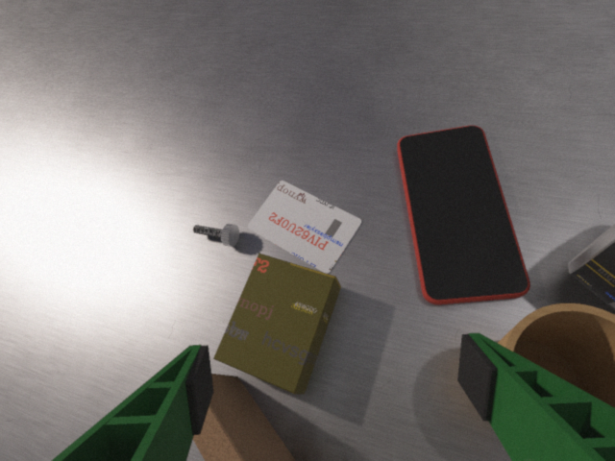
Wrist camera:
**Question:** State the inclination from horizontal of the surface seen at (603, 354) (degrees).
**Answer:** 85 degrees

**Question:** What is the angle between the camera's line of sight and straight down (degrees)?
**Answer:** 27 degrees

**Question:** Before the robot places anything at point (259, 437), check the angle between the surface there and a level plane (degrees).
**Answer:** 90 degrees

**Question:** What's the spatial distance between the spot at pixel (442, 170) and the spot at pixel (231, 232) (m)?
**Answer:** 0.180 metres

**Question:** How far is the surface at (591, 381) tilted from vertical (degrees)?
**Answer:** 5 degrees

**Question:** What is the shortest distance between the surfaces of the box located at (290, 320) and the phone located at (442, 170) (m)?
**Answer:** 0.058 metres

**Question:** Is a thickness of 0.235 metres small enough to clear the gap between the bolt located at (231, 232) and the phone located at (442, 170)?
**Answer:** No

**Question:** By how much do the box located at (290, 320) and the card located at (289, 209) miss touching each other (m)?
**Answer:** 0.006 metres

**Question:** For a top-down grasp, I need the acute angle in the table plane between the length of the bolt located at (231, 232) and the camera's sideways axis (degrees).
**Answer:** 15 degrees

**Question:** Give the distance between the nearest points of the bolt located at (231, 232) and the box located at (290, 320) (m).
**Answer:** 0.036 metres

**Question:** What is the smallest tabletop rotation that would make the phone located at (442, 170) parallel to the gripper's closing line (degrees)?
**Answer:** 90 degrees

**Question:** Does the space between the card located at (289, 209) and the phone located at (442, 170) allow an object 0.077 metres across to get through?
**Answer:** No

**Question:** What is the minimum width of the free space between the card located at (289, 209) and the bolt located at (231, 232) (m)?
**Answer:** 0.008 metres

